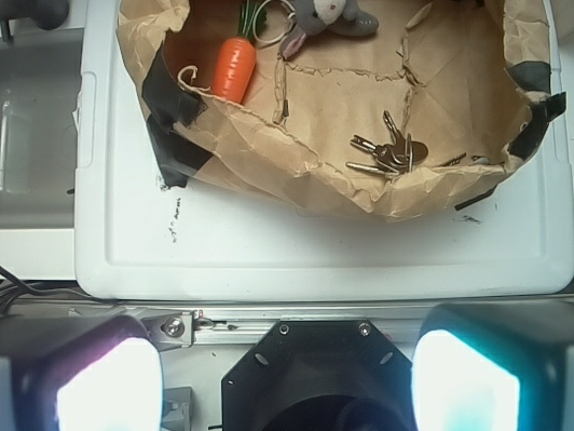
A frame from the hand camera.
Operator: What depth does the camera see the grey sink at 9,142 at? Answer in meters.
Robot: About 0.357 m.
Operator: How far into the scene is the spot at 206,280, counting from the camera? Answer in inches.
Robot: About 10.9 in.
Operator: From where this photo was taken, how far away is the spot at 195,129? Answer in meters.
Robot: About 0.186 m.
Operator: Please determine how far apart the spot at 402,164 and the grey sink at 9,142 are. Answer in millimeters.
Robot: About 401 mm.
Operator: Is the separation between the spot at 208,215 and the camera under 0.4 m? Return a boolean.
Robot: True
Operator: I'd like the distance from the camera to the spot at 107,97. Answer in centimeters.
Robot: About 28.5 cm.
